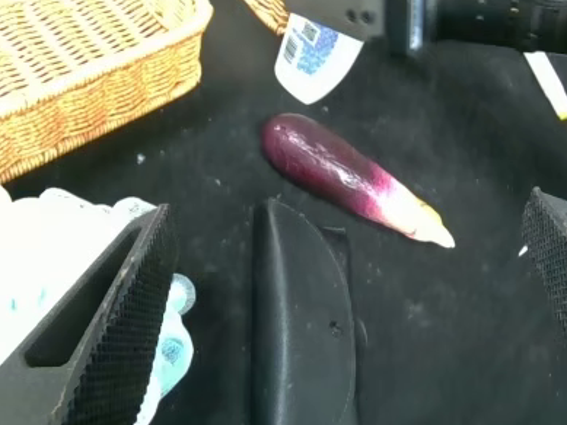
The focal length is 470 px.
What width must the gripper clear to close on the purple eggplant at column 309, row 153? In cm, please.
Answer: 4.0 centimetres
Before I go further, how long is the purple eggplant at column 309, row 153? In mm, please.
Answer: It comes to about 176 millimetres.
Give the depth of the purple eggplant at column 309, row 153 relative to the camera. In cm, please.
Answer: Maybe 34.2 centimetres.
